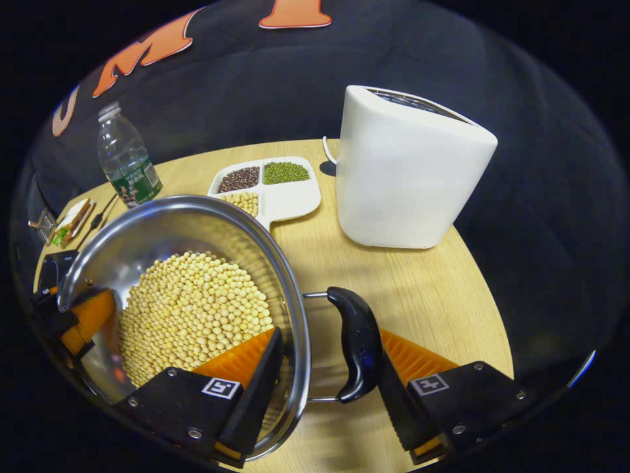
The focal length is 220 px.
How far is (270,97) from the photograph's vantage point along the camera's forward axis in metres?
0.382

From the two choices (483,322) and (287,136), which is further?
(287,136)

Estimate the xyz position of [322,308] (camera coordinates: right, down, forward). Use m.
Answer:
(0.006, 0.072, 0.175)

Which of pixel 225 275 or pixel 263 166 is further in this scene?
pixel 263 166

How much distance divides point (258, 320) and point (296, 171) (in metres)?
0.246

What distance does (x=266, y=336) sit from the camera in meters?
0.122

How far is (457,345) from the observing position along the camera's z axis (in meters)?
0.140

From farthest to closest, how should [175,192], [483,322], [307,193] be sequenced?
[175,192]
[307,193]
[483,322]

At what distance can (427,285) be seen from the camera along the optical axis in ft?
0.618

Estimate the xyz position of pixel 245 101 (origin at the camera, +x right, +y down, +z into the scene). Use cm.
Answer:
(-16.5, -36.0, 37.9)

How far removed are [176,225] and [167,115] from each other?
447 mm

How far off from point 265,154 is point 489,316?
47.6cm

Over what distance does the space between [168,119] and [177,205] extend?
44.0 centimetres

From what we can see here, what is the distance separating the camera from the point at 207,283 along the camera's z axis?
0.173m

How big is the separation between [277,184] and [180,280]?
0.602 ft

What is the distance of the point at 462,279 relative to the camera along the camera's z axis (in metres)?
0.190

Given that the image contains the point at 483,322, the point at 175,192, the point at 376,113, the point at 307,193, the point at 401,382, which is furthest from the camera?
the point at 175,192

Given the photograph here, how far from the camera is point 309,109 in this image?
0.421 metres

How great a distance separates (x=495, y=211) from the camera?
466 millimetres

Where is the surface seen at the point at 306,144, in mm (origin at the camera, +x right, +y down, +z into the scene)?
(-19, -234, 431)

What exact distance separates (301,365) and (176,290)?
149 mm

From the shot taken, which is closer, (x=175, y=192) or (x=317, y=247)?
(x=317, y=247)

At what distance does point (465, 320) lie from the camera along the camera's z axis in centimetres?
15.6
